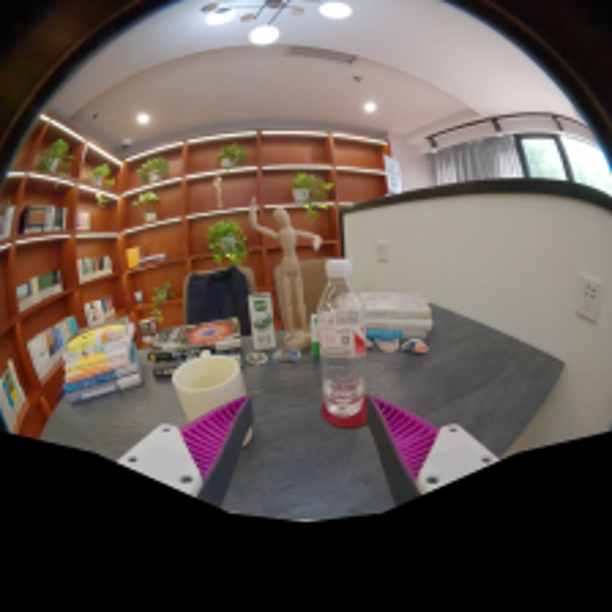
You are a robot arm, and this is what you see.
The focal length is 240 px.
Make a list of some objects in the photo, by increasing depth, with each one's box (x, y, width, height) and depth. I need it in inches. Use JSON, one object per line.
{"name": "clear plastic bottle", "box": [317, 260, 49, 158], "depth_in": 11.1}
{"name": "white mug", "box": [172, 355, 74, 66], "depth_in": 11.9}
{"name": "red coaster", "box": [322, 396, 47, 33], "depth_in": 12.3}
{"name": "wooden mannequin figure", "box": [249, 199, 73, 151], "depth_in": 20.1}
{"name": "green and white box", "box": [249, 292, 27, 58], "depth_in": 21.0}
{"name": "book", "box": [153, 317, 87, 33], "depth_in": 21.8}
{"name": "chair", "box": [183, 265, 74, 71], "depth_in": 42.5}
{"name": "chair", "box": [273, 260, 55, 68], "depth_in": 46.8}
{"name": "green potted plant", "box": [137, 156, 32, 27], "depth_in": 70.2}
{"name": "green potted plant", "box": [131, 191, 27, 30], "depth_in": 76.0}
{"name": "green potted plant", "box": [219, 142, 27, 25], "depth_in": 78.1}
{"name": "green potted plant", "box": [208, 221, 41, 44], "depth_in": 84.0}
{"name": "green potted plant", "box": [292, 172, 41, 47], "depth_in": 87.8}
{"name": "green potted plant", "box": [150, 281, 25, 41], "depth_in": 88.4}

